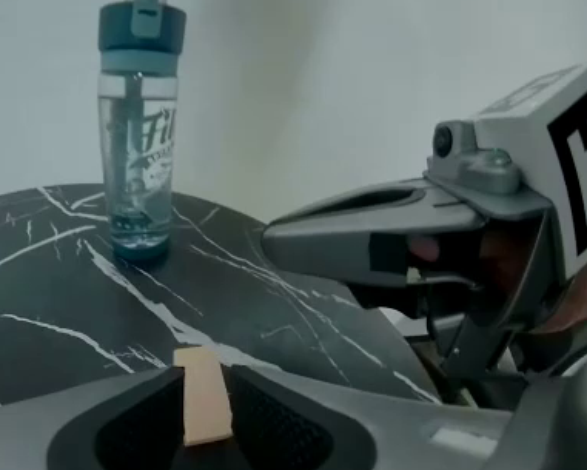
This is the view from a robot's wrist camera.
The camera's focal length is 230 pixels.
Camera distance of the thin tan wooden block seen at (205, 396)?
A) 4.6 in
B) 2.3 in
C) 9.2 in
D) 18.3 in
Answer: A) 4.6 in
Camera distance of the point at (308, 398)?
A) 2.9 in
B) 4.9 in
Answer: A) 2.9 in
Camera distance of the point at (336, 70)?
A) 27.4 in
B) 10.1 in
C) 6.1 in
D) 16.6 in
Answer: D) 16.6 in
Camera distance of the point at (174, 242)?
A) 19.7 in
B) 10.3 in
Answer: B) 10.3 in
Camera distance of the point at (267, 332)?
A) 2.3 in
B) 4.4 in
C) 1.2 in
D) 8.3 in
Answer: D) 8.3 in
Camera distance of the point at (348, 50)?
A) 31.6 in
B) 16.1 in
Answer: B) 16.1 in
